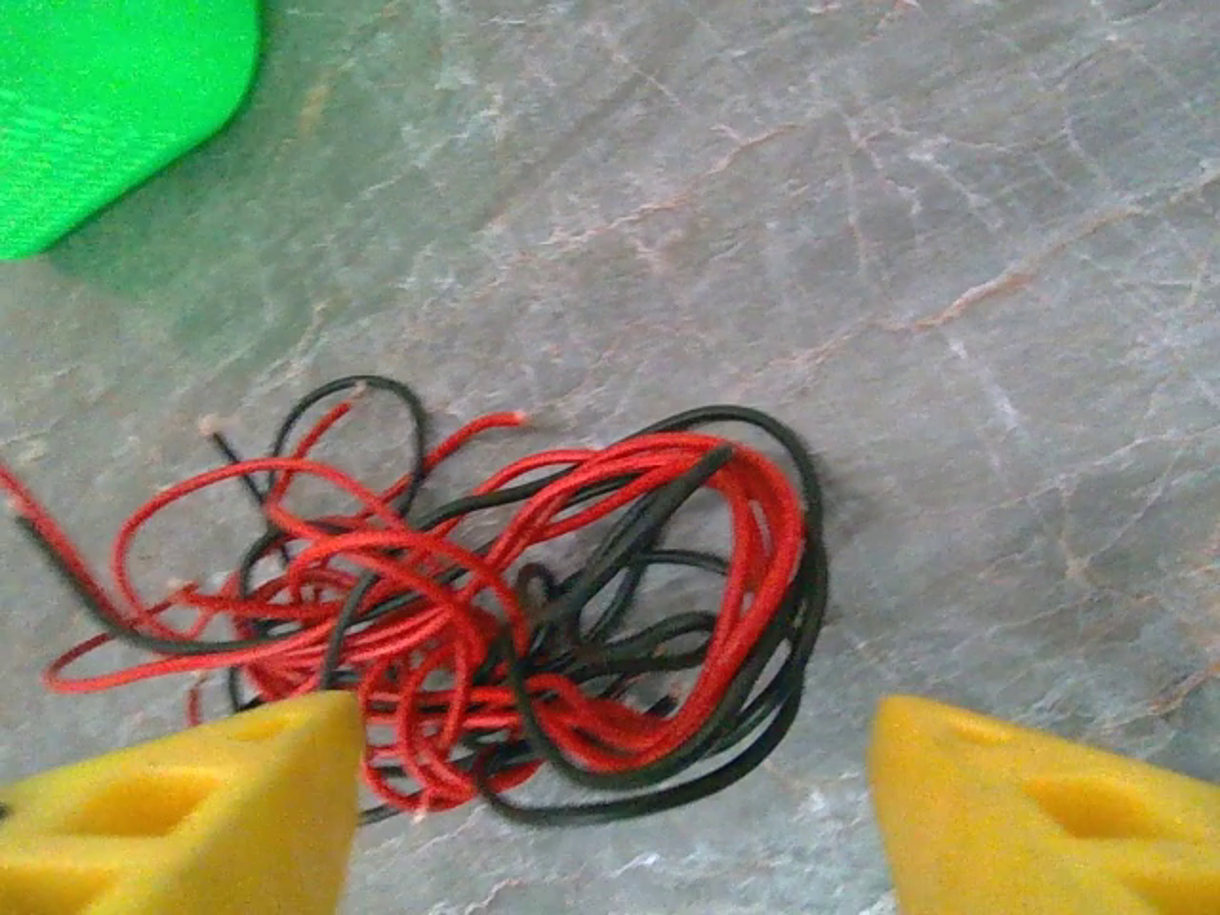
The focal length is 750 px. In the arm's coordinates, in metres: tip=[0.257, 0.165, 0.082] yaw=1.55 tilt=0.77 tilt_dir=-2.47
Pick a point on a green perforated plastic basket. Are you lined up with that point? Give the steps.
Green perforated plastic basket: pixel (111, 84)
Spot straight below the gripper: (744, 680)
Error right in the image ≈ -0.198 m
Error up in the image ≈ 0.164 m
Image right, in the arm's axes = (cos(yaw), sin(yaw)) = (cos(1.55), sin(1.55)) = (0.021, 1.000)
Image up, in the arm's axes = (-sin(yaw), cos(yaw)) = (-1.000, 0.021)
Move = error right × image right + error up × image up = -0.198 × (0.021, 1.000) + 0.164 × (-1.000, 0.021) = (-0.168, -0.195) m
Target = tip + move = (0.257, 0.165) + (-0.168, -0.195) = (0.089, -0.030) m
Distance to move = √((-0.168)² + (-0.195)²) = 0.257 m
Lined up (within 0.02 m)? 0.257 ≥ 0.02, so no
